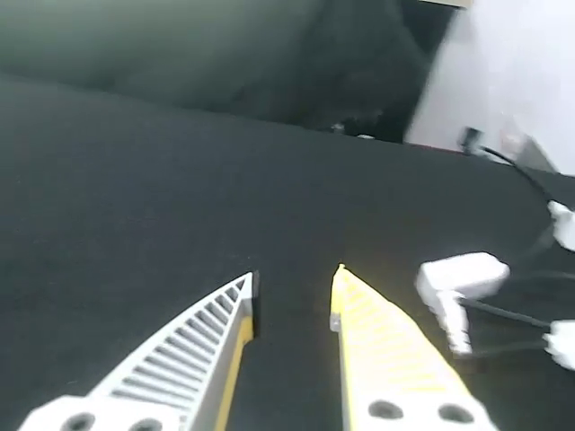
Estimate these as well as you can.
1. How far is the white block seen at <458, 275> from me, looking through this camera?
The z-distance from the camera to the white block seen at <458, 275> is 27.4 centimeters.
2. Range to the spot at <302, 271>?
From the look of it, the spot at <302, 271> is 29.6 centimeters from the camera.
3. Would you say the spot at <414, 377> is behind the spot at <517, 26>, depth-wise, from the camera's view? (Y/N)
N.
